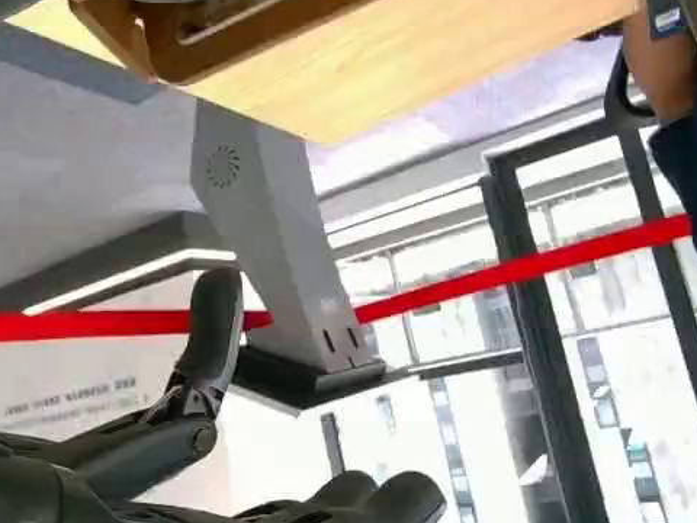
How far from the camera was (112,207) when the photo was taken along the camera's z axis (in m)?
3.075

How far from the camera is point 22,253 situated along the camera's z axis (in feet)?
10.659

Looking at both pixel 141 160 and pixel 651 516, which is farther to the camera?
pixel 651 516

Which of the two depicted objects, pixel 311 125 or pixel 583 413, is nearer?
pixel 311 125

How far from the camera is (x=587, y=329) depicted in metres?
3.576

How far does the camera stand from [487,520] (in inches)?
148.75

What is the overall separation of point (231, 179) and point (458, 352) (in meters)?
2.944

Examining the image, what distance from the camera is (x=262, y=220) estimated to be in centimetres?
141.1

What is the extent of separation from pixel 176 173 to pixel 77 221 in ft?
1.974

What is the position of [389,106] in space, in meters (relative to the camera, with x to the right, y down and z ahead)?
(0.039, -0.155, 0.647)

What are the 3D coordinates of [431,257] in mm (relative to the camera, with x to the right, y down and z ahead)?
(539, -21, 4325)

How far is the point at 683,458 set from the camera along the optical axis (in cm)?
337.2

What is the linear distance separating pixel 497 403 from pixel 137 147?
2.566 metres

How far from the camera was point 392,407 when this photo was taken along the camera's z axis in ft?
13.843

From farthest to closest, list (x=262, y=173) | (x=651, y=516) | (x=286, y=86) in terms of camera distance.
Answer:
(x=651, y=516) > (x=262, y=173) > (x=286, y=86)

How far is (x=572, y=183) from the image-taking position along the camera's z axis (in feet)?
13.188

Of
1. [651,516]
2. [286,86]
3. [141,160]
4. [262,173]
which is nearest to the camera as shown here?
[286,86]

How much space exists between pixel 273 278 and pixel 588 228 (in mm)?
3037

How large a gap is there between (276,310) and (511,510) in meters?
2.907

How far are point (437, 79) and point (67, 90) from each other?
176.8 centimetres

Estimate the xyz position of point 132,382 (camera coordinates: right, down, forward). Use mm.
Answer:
(-1061, 596, 2959)

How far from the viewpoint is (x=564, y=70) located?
314.6 cm

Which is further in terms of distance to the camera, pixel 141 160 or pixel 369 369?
pixel 141 160
